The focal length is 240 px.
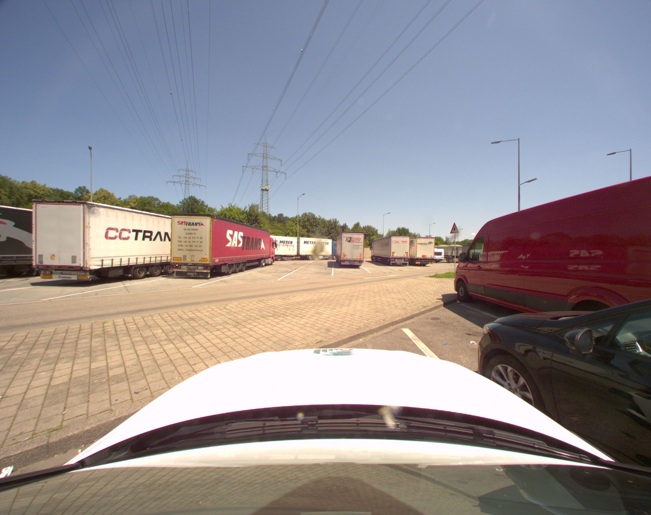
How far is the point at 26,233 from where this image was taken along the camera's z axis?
1420 cm

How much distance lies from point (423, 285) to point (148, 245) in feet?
53.3

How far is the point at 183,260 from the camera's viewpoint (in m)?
15.1

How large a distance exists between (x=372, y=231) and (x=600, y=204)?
68.1 metres

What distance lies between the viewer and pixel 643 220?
3.11 metres

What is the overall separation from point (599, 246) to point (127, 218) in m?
18.4

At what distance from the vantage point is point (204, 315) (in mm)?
5705

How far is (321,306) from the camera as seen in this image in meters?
6.71

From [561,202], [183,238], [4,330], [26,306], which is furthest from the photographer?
[183,238]

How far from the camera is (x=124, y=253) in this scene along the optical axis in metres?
13.5

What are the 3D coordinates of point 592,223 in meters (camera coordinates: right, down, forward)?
(4.06, -0.50, 3.77)

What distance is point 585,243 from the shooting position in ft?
12.6

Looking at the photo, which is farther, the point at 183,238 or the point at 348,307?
the point at 183,238

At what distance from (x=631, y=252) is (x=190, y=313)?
791 centimetres

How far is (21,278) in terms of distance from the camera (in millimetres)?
14304

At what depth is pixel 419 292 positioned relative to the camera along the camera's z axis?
926cm

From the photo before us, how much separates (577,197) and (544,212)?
0.66 meters

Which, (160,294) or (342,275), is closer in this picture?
(160,294)

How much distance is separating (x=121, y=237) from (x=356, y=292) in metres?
13.2

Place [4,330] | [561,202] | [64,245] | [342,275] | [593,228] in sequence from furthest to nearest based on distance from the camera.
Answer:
[342,275] > [64,245] > [4,330] > [561,202] > [593,228]

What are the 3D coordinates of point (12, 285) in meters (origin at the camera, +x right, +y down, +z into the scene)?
(-15.41, 1.42, 11.83)

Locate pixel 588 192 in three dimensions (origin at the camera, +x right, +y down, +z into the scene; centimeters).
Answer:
(416, -100, 392)

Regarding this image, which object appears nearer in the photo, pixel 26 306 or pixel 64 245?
pixel 26 306
